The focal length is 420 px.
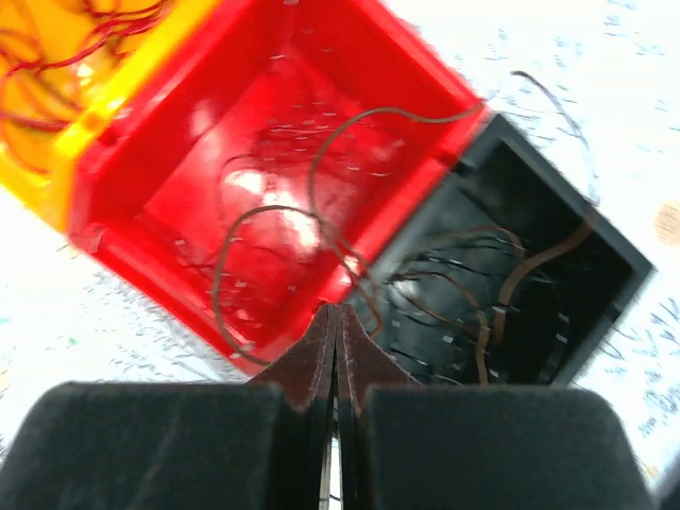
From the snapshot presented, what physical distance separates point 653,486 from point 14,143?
466 millimetres

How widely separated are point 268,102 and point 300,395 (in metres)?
0.218

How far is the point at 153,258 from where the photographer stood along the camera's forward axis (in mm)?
204

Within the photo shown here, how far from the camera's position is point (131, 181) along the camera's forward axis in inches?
7.82

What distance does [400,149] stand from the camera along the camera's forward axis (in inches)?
10.04

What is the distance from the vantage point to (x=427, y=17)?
268 millimetres

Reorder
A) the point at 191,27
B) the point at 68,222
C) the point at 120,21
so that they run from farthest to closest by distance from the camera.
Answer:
the point at 120,21 > the point at 68,222 > the point at 191,27

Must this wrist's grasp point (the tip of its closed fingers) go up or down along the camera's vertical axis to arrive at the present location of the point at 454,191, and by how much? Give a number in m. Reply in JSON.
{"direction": "up", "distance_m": 0.050}

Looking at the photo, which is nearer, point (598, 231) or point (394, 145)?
point (598, 231)

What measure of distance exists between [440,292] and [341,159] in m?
0.106

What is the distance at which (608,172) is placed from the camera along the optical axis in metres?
0.294

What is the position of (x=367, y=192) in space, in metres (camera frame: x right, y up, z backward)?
(0.017, 0.042, -0.261)

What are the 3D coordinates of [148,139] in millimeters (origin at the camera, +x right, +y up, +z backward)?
(-85, 53, -182)

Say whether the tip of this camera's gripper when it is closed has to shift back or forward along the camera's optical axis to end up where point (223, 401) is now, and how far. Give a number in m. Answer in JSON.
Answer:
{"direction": "back", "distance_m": 0.116}

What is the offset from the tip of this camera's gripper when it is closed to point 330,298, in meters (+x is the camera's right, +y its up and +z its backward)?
(-0.003, 0.002, -0.035)

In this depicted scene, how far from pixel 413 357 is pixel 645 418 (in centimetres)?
19.2

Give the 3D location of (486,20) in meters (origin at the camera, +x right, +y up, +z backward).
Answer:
(0.097, 0.159, -0.274)

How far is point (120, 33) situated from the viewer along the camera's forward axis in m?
0.232

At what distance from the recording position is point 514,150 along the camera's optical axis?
19.6cm

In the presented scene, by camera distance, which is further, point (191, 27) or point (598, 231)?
point (598, 231)

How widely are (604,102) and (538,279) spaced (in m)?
0.150

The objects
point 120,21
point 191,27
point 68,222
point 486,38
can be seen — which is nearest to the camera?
point 191,27

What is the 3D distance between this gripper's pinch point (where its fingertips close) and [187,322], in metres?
0.105

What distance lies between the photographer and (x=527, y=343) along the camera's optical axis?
8.93 inches

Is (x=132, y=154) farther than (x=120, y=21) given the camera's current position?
No

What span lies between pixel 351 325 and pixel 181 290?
0.120 m

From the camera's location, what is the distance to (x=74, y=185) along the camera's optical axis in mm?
175
